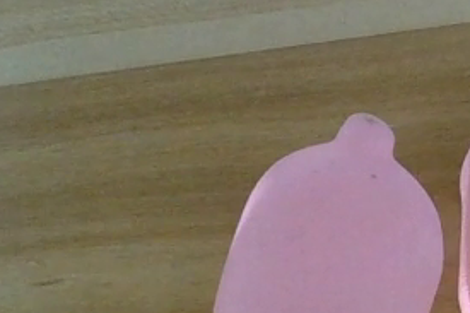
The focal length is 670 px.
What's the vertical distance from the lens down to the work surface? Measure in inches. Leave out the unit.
4.7
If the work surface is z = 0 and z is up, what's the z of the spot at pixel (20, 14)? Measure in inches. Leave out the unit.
0.0
